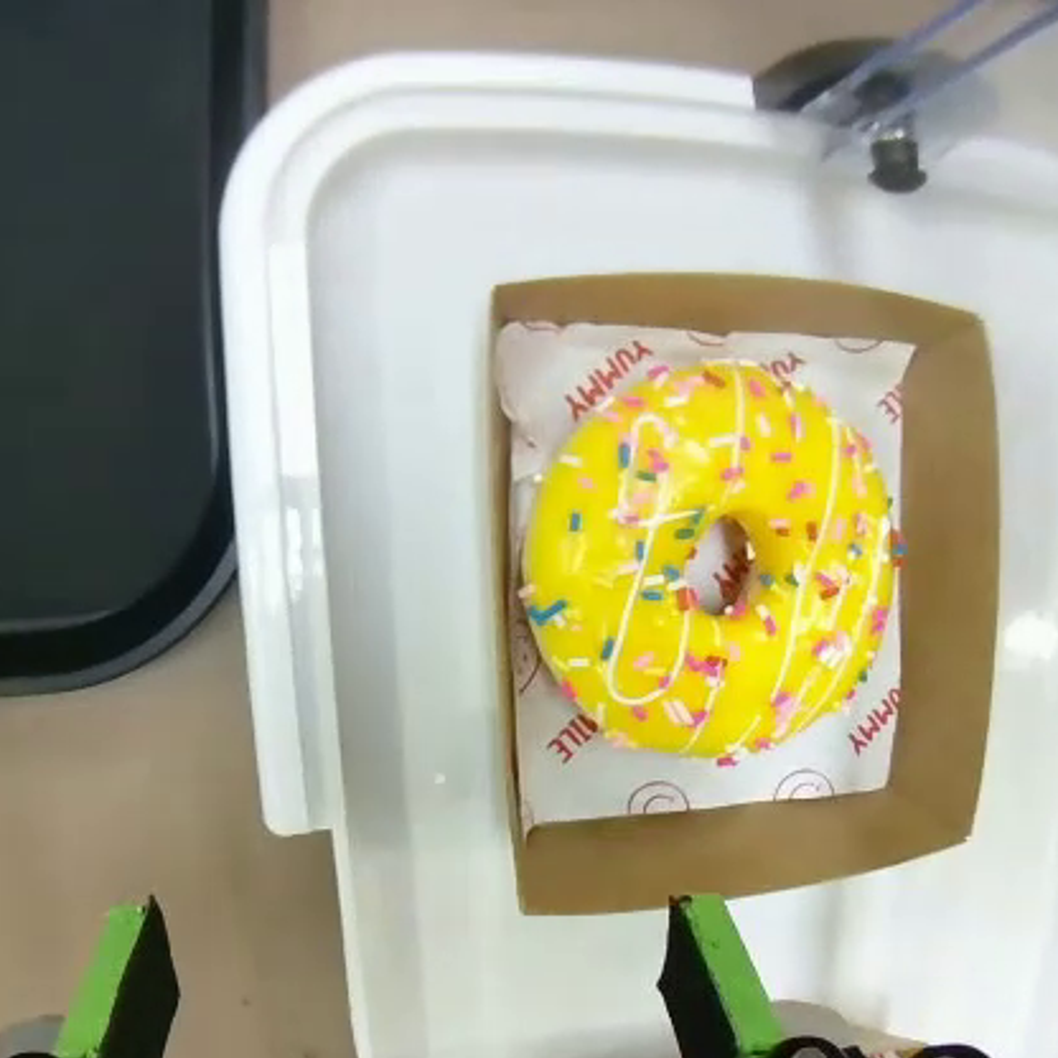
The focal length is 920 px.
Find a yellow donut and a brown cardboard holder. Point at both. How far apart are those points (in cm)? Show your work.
Yellow donut: pixel (710, 443), depth ≈ 18.9 cm
Brown cardboard holder: pixel (624, 863), depth ≈ 22.2 cm
Difference in the image plane ≈ 9.9 cm
Depth difference = 22.2 - 18.9 = 3.3 cm
Total distance = sqrt(difference in the image plane^2 + depth difference^2) = sqrt(9.9^2 + 3.3^2) = 10.4 cm
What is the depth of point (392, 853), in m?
0.231
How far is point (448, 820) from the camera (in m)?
0.233
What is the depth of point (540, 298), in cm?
19.6
